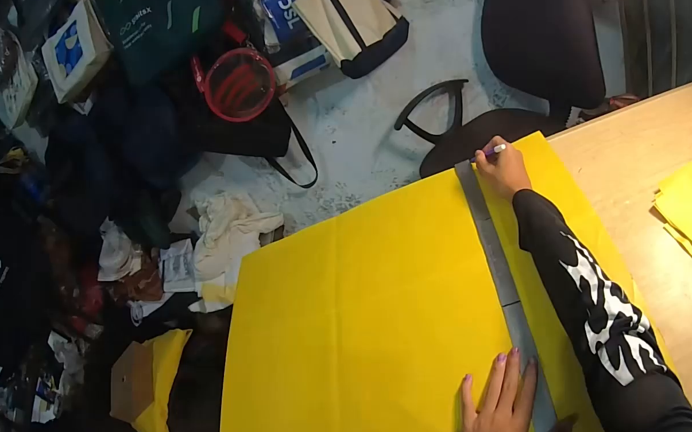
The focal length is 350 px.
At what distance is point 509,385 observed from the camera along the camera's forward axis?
0.33 m

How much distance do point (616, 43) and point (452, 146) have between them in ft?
2.61

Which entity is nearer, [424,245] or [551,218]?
[551,218]

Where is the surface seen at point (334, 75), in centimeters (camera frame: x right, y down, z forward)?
(-5.2, -47.6, 113.6)

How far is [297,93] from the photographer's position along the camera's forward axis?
118.8 cm

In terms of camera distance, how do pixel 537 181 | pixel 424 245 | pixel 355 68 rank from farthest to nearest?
pixel 355 68
pixel 424 245
pixel 537 181

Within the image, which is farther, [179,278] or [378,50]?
[179,278]

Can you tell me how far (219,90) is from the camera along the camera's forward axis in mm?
947

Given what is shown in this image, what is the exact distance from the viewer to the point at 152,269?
154.0 cm

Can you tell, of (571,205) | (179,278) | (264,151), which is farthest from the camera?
(179,278)

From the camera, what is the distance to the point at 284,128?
1183 mm

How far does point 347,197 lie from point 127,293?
1.20 metres

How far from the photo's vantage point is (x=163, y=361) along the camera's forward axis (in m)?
1.21

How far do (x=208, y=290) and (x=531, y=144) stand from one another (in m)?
1.39

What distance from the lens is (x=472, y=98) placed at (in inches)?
46.27

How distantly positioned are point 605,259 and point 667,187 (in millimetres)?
156

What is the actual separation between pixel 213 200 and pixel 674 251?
150.8cm

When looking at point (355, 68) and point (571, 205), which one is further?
point (355, 68)

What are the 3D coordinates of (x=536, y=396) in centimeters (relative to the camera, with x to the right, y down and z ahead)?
(20.4, 20.4, 31.4)

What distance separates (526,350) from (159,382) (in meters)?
1.34

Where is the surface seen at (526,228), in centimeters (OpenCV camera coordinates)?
(23.5, 1.7, 41.8)

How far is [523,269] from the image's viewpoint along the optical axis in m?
0.42

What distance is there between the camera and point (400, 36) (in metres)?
0.99
